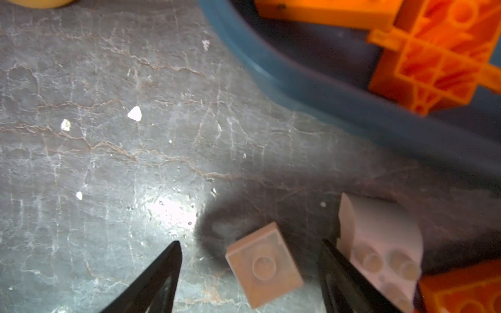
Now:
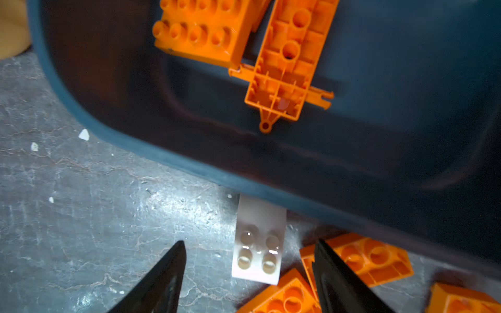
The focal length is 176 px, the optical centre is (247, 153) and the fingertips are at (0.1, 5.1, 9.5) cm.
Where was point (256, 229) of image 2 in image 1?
[385, 252]
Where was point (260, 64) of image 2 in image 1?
[421, 28]
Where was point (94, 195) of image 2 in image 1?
[139, 193]
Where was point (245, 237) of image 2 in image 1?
[372, 262]
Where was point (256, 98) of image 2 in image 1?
[410, 71]
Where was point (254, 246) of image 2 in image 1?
[383, 276]
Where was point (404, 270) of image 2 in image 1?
out of view
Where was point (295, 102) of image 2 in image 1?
[465, 80]
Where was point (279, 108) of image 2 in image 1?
[441, 87]
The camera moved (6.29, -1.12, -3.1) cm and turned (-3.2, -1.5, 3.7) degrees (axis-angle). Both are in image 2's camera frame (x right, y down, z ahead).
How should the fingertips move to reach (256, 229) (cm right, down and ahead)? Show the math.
Match in image 1: (385, 252)
Lens distortion: small
Corrected for the turn = (385, 252) rotated by (3.2, 1.5, -3.7) degrees = (394, 232)
Parallax in x = 394 − 256 = 138 px
Pixels from centre = 394 − 247 = 147 px
Depth = (focal length × move right − pixels from centre × move ahead) / parallax = (176 × 6.29 − 147 × (-3.1)) / 138 = (1107.04 − (-455.7)) / 138 = 1562.74 / 138 = 11.3 cm
Right of the camera ≈ 0.6 cm
Down from the camera ≈ 4.6 cm
From the fingertips = (right, down, depth) − fingertips = (0.6, 4.6, 11.3) − (0.1, 5.1, 9.5) = (0.5, -0.5, 1.8) cm
Would the fingertips close on that exact spot? no
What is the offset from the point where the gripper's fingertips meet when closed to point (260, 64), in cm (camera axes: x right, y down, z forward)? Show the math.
Match in image 1: (421, 28)
Lens distortion: small
Corrected for the turn = (421, 28) rotated by (3.2, 1.5, -3.7) degrees = (429, -3)
Parallax in x = 429 − 260 = 169 px
Pixels from centre = 429 − 247 = 182 px
Depth = (focal length × move right − pixels from centre × move ahead) / parallax = (176 × 6.29 − 182 × (-3.1)) / 169 = (1107.04 − (-564.2)) / 169 = 1671.24 / 169 = 9.9 cm
Right of the camera ≈ 0.7 cm
Down from the camera ≈ -4.7 cm
From the fingertips = (right, down, depth) − fingertips = (0.7, -4.7, 9.9) − (0.1, 5.1, 9.5) = (0.6, -9.8, 0.4) cm
Would the fingertips close on that exact spot? no
